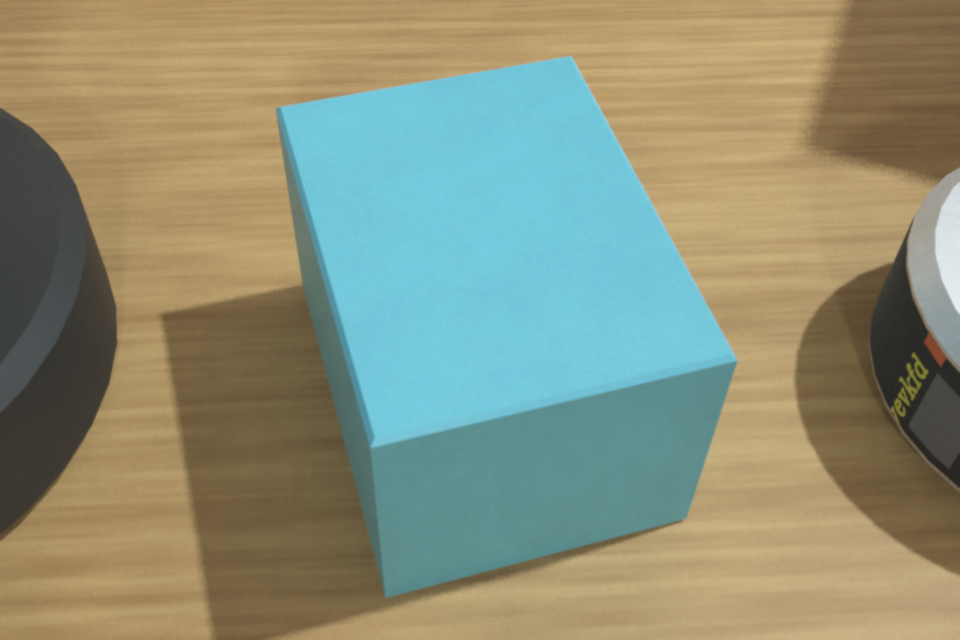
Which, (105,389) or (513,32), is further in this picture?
(513,32)

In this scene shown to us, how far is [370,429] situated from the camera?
17.2 centimetres

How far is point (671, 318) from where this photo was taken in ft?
0.612

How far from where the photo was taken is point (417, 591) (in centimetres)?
21.3

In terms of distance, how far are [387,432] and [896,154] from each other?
178 mm

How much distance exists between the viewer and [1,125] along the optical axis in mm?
239

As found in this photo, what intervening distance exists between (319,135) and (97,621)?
0.319 ft

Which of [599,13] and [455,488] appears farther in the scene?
[599,13]

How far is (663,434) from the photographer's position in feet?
0.637

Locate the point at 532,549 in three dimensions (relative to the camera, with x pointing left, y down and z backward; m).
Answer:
(-0.010, 0.043, -0.213)

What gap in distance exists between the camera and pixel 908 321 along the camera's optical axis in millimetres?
223

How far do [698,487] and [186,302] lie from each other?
11.8 cm

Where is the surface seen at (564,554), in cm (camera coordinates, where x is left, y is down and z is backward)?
(-1.6, 4.5, -21.8)

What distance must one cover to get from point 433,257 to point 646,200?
0.132 feet

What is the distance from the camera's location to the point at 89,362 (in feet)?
0.737

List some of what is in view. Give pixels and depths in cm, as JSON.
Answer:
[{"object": "block", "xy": [498, 320], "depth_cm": 18.6}]

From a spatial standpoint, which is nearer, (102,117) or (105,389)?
(105,389)

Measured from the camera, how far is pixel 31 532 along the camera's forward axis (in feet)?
0.717
